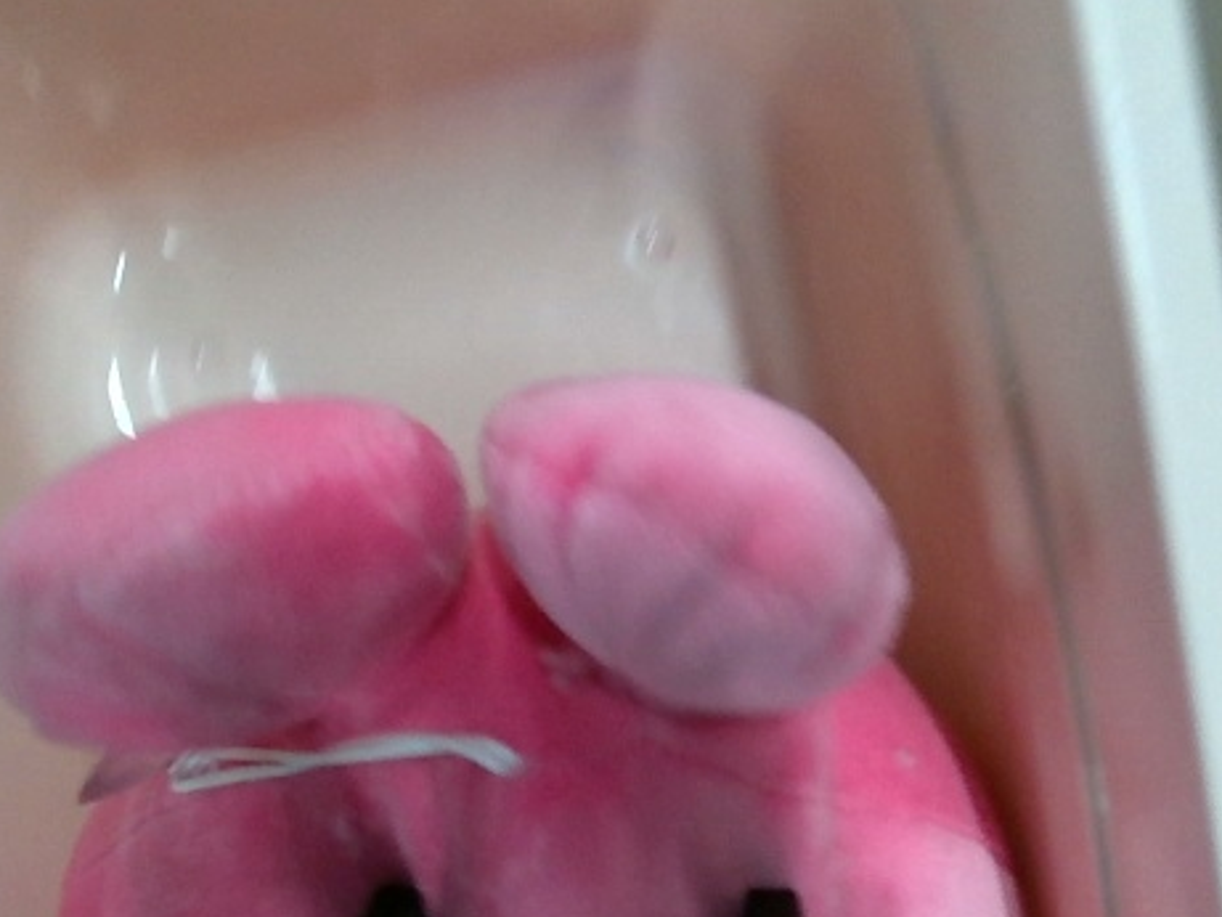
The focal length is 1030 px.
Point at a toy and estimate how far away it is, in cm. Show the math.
Position in the image: (616, 690)
Opposite edges: (64, 897), (915, 696)
Size in pixels = √((915 - 64)² + (897 - 696)²) = 874 px
Real size ≈ 14.0 cm
Depth = focal length · real size / size in pixels = 1030 · 14.0 / 874 = 16.5 cm
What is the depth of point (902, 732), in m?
0.168
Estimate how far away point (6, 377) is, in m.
0.236
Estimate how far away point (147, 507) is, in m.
0.141
